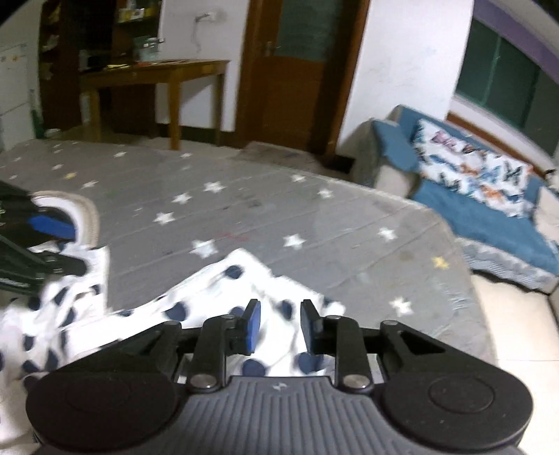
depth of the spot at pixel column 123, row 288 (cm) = 20.7
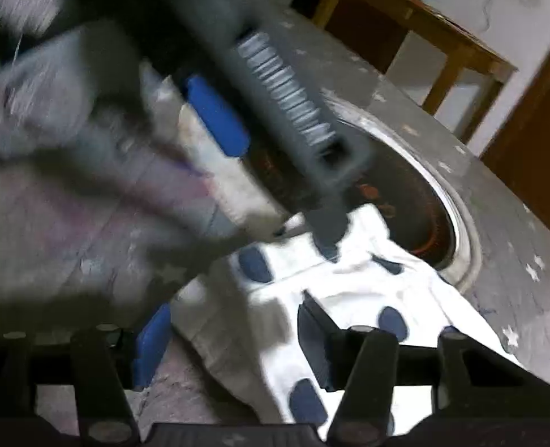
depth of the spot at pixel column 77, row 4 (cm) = 11.7
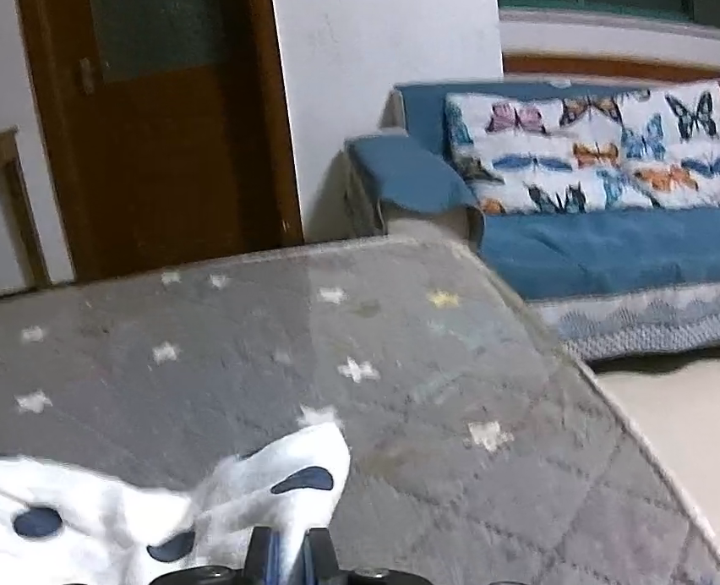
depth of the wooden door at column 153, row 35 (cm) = 218.1
